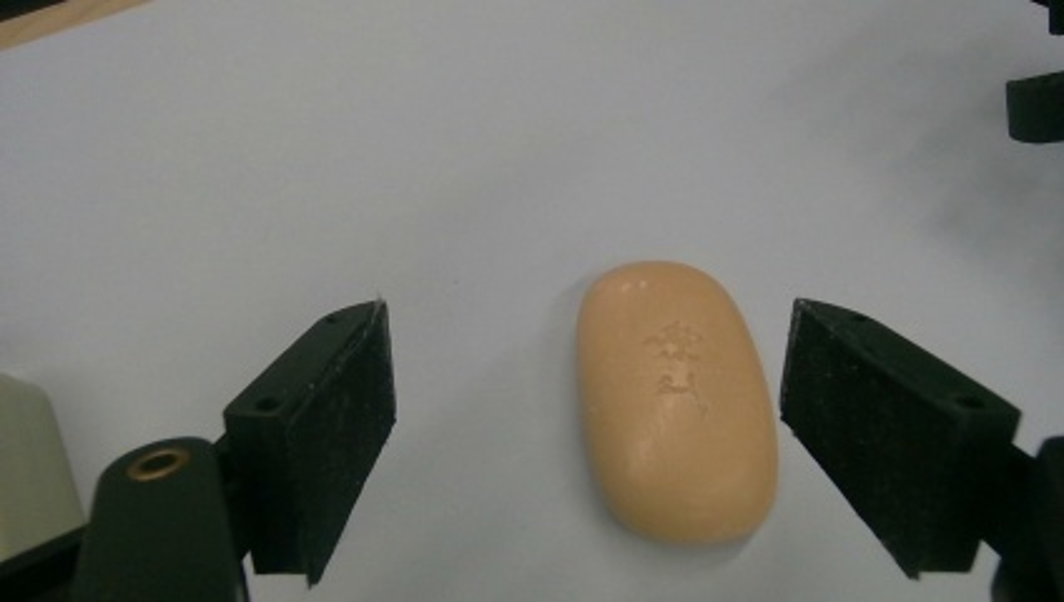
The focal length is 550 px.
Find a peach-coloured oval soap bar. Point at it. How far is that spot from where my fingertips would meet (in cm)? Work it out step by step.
Where the fingertips would meet: pixel (578, 337), depth ≈ 11.4 cm
Peach-coloured oval soap bar: pixel (673, 390), depth ≈ 15.9 cm
Forward = object depth - fingertip depth = 15.9 - 11.4 = 4.5 cm
Right of the fingertips ≈ 3.2 cm
Down from the fingertips ≈ 1.8 cm
Straight-line distance = sqrt(forward^2 + right^2 + down^2) = sqrt(4.5^2 + 3.2^2 + 1.8^2) = 5.8 cm
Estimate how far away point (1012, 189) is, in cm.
23.6
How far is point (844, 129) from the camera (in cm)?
25.6
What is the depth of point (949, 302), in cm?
20.5
